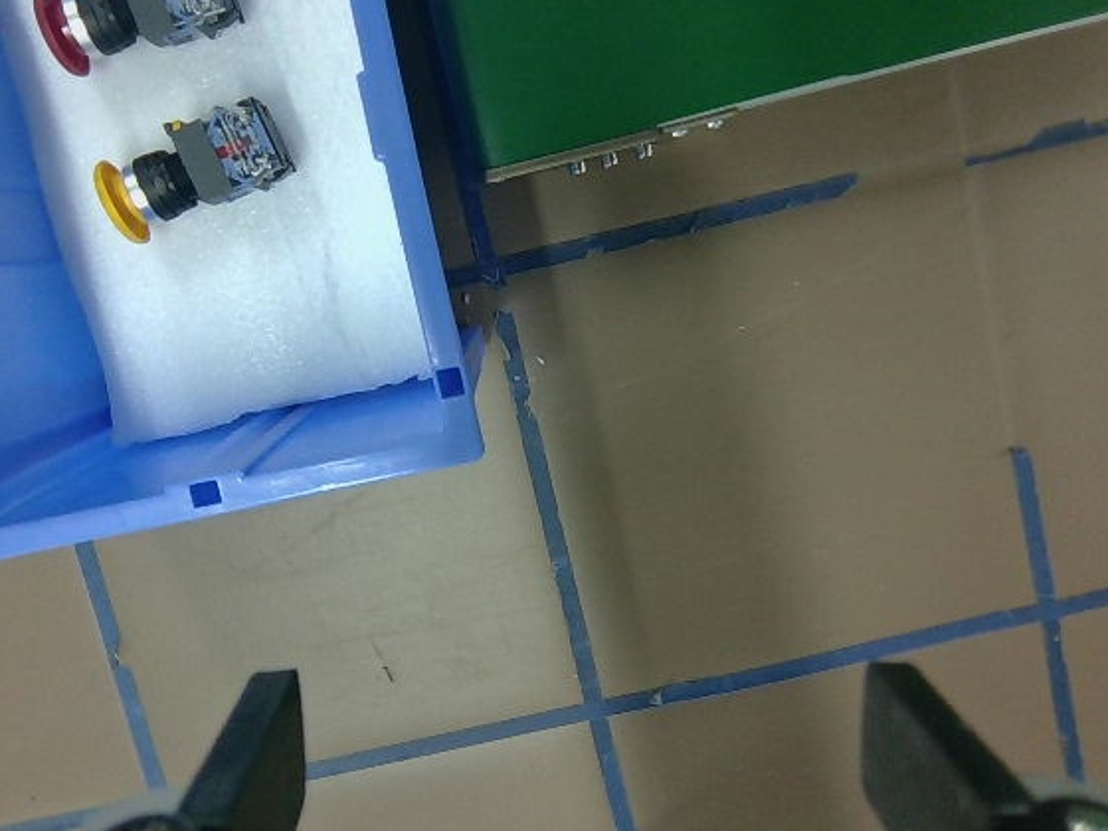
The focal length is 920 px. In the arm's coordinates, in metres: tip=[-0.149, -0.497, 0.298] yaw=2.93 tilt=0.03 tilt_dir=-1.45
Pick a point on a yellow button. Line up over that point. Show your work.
Yellow button: pixel (192, 165)
Going straight down, the gripper lands at: (538, 418)
Offset right in the picture ≈ -0.148 m
Offset up in the picture ≈ 0.123 m
Picture right, in the arm's axes = (cos(yaw), sin(yaw)) = (cos(2.93), sin(2.93)) = (-0.978, 0.210)
Picture up, in the arm's axes = (-sin(yaw), cos(yaw)) = (-0.210, -0.978)
Move = offset right × picture right + offset up × picture up = -0.148 × (-0.978, 0.210) + 0.123 × (-0.210, -0.978) = (0.119, -0.151) m
New position = tip + move = (-0.149, -0.497) + (0.119, -0.151) = (-0.030, -0.648) m
Distance to move = √(0.119² + (-0.151)²) = 0.192 m
Lined up before moving (within 0.02 m)? 0.192 ≥ 0.02, so no
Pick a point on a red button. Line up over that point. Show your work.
Red button: pixel (133, 4)
Going straight down, the gripper lands at: (538, 418)
Offset right in the picture ≈ -0.170 m
Offset up in the picture ≈ 0.190 m
Picture right, in the arm's axes = (cos(yaw), sin(yaw)) = (cos(2.93), sin(2.93)) = (-0.978, 0.210)
Picture up, in the arm's axes = (-sin(yaw), cos(yaw)) = (-0.210, -0.978)
Move = offset right × picture right + offset up × picture up = -0.170 × (-0.978, 0.210) + 0.190 × (-0.210, -0.978) = (0.126, -0.222) m
New position = tip + move = (-0.149, -0.497) + (0.126, -0.222) = (-0.023, -0.719) m
Distance to move = √(0.126² + (-0.222)²) = 0.255 m
Lined up before moving (within 0.02 m)? 0.255 ≥ 0.02, so no
